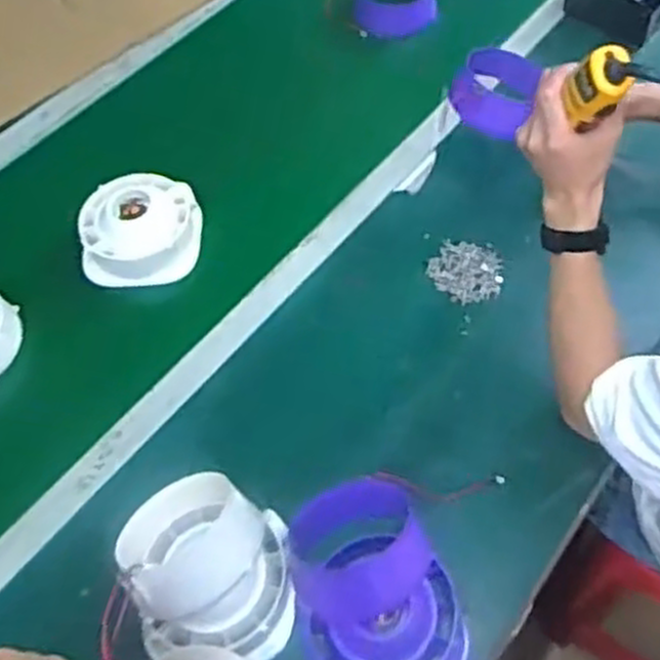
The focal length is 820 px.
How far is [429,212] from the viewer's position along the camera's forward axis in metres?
1.002

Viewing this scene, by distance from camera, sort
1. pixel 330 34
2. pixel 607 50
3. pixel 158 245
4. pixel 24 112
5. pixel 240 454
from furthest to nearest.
pixel 330 34
pixel 24 112
pixel 158 245
pixel 240 454
pixel 607 50

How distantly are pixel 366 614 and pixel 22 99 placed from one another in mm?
843

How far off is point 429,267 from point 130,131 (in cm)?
46.0

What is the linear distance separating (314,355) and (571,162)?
0.352 metres

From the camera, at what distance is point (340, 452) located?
2.817 feet

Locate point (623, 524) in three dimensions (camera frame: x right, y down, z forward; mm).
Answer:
(387, 250, 1085)

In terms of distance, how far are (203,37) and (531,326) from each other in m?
0.663

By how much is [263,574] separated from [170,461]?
17.3 centimetres

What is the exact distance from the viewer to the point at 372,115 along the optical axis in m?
1.217

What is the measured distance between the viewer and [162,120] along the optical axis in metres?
1.137

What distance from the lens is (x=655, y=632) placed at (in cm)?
137.3

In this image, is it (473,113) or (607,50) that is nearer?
(607,50)

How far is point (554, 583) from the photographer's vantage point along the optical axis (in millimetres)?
1446

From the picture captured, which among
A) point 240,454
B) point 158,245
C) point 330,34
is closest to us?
point 240,454

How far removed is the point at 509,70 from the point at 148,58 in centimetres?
52.1

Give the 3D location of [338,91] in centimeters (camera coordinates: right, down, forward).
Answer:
(1.4, -36.4, 121.3)

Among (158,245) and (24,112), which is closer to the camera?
(158,245)

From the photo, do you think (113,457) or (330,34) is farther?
(330,34)

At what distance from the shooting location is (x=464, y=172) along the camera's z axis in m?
1.030

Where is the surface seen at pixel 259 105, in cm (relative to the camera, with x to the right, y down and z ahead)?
(-10.2, -33.4, 118.7)

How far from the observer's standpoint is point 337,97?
3.966 feet

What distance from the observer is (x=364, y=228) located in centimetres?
99.7
